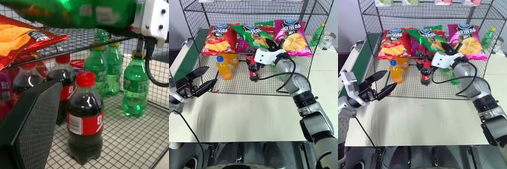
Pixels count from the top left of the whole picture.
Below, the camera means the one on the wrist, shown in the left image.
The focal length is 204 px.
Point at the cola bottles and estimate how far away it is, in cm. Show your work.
Position in the image: (83, 116)
Opposite edges: (66, 118), (103, 118)
Span in pixels = 103 - 66 = 37 px
True span ≈ 5.7 cm
Distance from the camera = focal length * true span / span in pixels = 204 * 5.7 / 37 = 31.4 cm
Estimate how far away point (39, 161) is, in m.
0.072
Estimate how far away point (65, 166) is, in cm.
33.2
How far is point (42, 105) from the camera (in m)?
0.077
